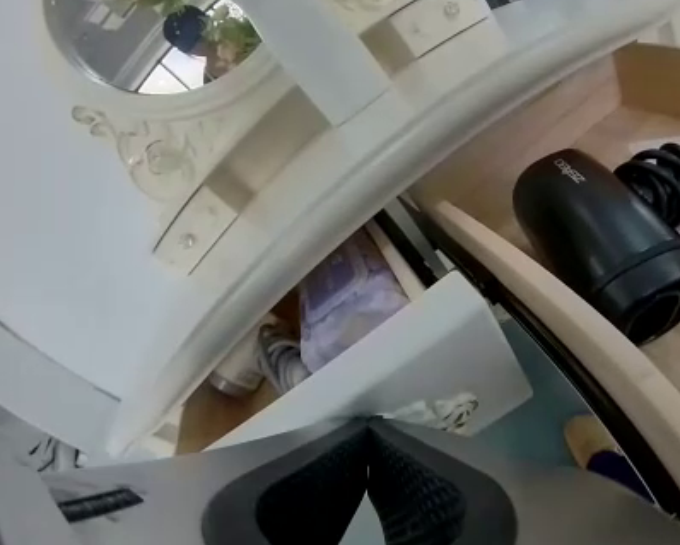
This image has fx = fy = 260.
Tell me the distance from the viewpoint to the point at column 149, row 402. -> 0.197 m
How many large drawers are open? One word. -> Two
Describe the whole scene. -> A gripper is in front of a cream-white dressing table with carved decoration, small drawers and a mirror. Two larger drawers are open: one holds a black hair dryer with a coiled cord, and the other holds a pale purple package and a white item with a grey cord. Part of a person's foot is visible near the floor at the lower right.
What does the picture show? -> A gripper's view of a white dressing table with open drawers, one of them containing a black hair dryer.
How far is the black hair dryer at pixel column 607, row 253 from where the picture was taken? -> 0.078 m
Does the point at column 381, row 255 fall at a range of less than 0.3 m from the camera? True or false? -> True
